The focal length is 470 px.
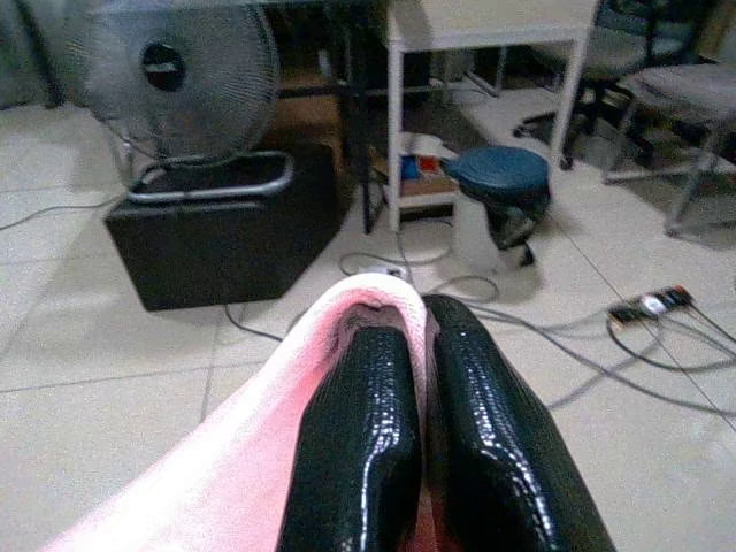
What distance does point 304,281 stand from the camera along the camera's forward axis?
128.5 cm

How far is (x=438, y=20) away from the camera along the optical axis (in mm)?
1087

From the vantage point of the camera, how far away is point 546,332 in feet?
3.611

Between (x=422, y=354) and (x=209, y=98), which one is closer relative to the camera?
(x=422, y=354)

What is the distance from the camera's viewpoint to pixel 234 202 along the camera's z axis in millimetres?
1040

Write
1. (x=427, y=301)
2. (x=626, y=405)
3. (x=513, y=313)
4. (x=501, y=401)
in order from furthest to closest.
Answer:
(x=513, y=313)
(x=626, y=405)
(x=427, y=301)
(x=501, y=401)

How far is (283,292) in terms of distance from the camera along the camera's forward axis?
1.237 meters

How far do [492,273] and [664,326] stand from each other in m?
0.413

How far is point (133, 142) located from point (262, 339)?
532 millimetres

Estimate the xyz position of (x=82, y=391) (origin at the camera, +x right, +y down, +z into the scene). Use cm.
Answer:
(-64.0, 26.5, 104.6)

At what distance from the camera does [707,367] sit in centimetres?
100.3

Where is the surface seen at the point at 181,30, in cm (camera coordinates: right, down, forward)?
(-36.5, -47.3, 90.8)

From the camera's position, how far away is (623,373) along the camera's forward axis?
1006 mm

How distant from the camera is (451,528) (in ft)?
0.208

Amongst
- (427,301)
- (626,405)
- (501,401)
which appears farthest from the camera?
(626,405)

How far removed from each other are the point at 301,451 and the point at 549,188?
116.1 centimetres

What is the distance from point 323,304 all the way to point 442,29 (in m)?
1.179

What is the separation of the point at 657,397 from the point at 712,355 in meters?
0.191

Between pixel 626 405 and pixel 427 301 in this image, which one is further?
pixel 626 405

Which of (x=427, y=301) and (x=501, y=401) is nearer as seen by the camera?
(x=501, y=401)

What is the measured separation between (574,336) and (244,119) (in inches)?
34.83

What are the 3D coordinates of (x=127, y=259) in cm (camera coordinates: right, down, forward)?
(-57.4, -3.2, 111.1)

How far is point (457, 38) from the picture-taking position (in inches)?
44.00
